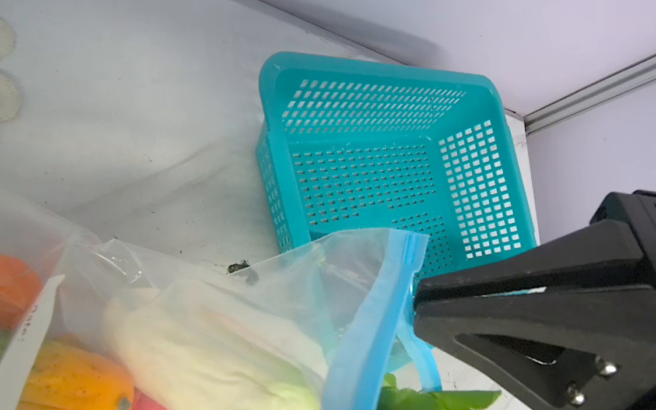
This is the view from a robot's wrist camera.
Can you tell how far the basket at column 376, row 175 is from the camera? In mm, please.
506 mm

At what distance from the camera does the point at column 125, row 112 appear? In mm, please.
363 mm

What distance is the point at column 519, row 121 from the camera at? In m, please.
0.764 m

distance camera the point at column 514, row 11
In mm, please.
514 mm

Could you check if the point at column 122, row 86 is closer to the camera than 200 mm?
no

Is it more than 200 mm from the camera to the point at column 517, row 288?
no

